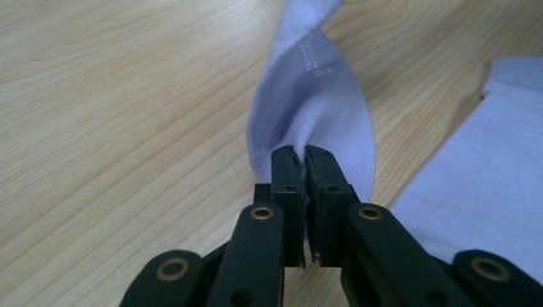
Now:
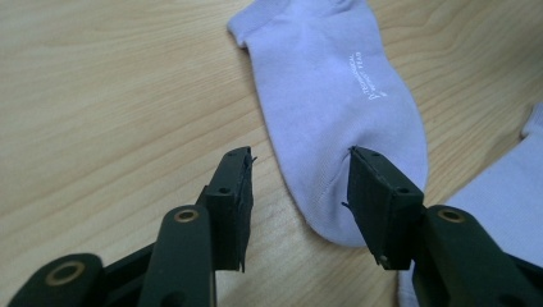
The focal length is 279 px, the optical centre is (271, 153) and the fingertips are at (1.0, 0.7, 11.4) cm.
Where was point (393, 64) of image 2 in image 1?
[346, 44]
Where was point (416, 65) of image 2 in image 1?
[369, 42]
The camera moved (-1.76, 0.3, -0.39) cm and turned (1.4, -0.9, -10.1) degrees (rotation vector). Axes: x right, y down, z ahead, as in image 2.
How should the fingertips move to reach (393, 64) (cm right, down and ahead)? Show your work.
In image 1: (346, 44)
Lens distortion: small
Corrected for the turn = (346, 44) rotated by (-1.4, 0.9, 10.1) degrees = (367, 66)
Disparity in x = 367 - 393 = -26 px
Pixels from centre = 367 - 271 = 96 px
Depth = (focal length × move right - pixels from centre × move ahead) / disparity = (279 × (-1.76) - 96 × (-0.39)) / (-26) = (-491.04 - (-37.44)) / (-26) = -453.6 / (-26) = 17.4 cm
Right of the camera = (x - centre x) × depth / focal length = (393 - 271) × 17.4 / 279 = 7.6 cm
Down from the camera = (y - centre y) × depth / focal length = (64 - 153) × 17.4 / 279 = -5.6 cm
Offset = (right, down, depth) - fingertips = (7.6, -5.6, 17.4) - (1.0, 0.7, 11.4) = (6.6, -6.3, 6.0) cm
Would closing now pinch that exact spot? no
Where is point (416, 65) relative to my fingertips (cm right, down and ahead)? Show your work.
In image 1: (369, 42)
Lens distortion: small
Corrected for the turn = (369, 42) rotated by (-1.4, 0.9, 10.1) degrees = (390, 68)
Disparity in x = 390 - 416 = -26 px
Pixels from centre = 390 - 271 = 119 px
Depth = (focal length × move right - pixels from centre × move ahead) / disparity = (279 × (-1.76) - 119 × (-0.39)) / (-26) = (-491.04 - (-46.41)) / (-26) = -444.63 / (-26) = 17.1 cm
Right of the camera = (x - centre x) × depth / focal length = (416 - 271) × 17.1 / 279 = 8.9 cm
Down from the camera = (y - centre y) × depth / focal length = (65 - 153) × 17.1 / 279 = -5.4 cm
Offset = (right, down, depth) - fingertips = (8.9, -5.4, 17.1) - (1.0, 0.7, 11.4) = (7.9, -6.1, 5.7) cm
Would closing now pinch that exact spot? no
